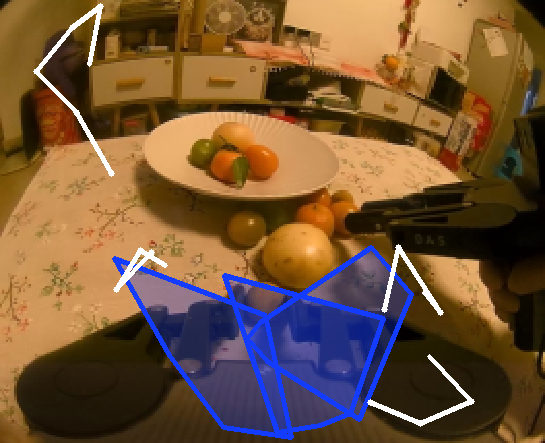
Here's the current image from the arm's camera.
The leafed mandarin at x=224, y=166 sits 240 mm from the camera.
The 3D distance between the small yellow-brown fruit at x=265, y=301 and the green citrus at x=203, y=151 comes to 173 mm.
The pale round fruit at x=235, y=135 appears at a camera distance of 259 mm.
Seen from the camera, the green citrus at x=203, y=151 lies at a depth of 249 mm.
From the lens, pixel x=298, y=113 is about 1157 mm away.
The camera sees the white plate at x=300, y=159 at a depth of 292 mm.
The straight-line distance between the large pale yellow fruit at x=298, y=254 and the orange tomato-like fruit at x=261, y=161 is 134 mm.
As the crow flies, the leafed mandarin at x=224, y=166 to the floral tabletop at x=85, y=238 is 147 mm.
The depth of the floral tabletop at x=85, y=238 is 176 mm.
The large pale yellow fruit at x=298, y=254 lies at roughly 166 mm from the camera.
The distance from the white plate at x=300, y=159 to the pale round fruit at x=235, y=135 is 83 mm.
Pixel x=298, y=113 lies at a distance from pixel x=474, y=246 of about 1219 mm.
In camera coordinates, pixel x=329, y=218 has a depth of 209 mm.
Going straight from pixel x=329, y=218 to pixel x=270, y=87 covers 1042 mm.
